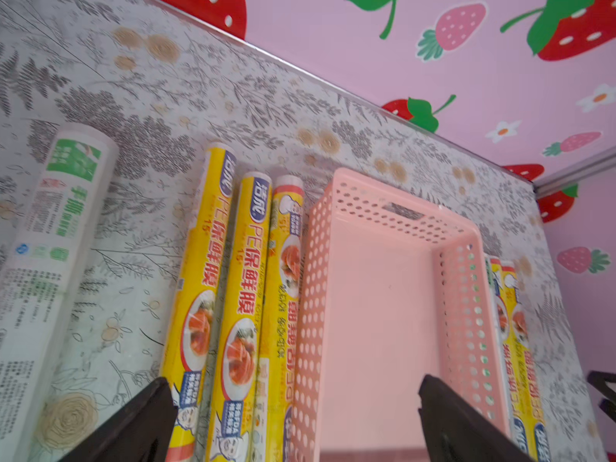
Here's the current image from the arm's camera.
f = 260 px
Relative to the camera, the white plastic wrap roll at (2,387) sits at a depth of 171 millimetres.
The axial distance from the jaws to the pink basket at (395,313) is 222 millimetres.
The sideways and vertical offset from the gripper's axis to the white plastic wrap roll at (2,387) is 199 millimetres left and 71 millimetres down.
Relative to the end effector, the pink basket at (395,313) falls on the right.
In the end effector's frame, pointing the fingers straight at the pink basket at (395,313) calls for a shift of 135 millimetres right and 168 millimetres down.
